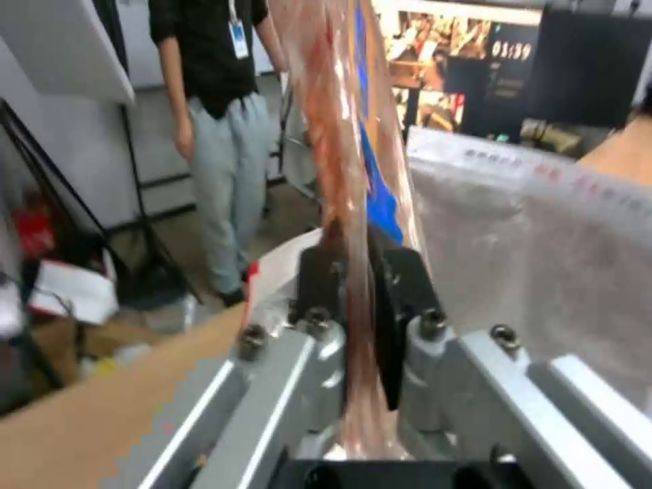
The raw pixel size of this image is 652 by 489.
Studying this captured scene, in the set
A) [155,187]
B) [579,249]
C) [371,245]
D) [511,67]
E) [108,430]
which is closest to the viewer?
[371,245]

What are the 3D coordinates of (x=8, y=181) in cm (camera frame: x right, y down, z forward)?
(-188.7, -27.5, 193.8)

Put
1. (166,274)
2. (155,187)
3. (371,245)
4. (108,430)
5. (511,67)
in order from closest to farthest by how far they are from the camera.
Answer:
1. (371,245)
2. (108,430)
3. (511,67)
4. (166,274)
5. (155,187)

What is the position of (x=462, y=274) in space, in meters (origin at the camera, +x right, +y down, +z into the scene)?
(0.141, 0.023, 0.343)

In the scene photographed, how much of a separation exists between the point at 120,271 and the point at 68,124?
2.754 ft

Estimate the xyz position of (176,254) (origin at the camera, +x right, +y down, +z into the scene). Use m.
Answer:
(-1.047, 0.054, 2.306)

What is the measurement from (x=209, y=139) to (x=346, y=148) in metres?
1.492

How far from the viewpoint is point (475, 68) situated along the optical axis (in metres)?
1.229

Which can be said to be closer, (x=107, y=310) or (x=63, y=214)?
(x=107, y=310)

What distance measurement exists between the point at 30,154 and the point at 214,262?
1176mm

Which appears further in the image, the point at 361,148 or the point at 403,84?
the point at 403,84

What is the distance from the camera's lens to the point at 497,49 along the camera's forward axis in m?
1.204

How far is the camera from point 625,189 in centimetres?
25.6

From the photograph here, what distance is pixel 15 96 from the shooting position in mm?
1925

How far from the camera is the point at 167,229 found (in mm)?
2547

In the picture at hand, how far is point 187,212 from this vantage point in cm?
266.3

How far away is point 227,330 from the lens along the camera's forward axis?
0.625 meters

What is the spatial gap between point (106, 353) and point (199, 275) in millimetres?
732

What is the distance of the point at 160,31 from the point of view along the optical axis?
133.1 centimetres

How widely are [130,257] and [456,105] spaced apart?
2.080 metres

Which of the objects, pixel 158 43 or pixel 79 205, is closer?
pixel 158 43

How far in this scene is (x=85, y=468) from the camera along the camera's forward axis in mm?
426

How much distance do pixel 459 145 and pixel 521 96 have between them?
1.158m
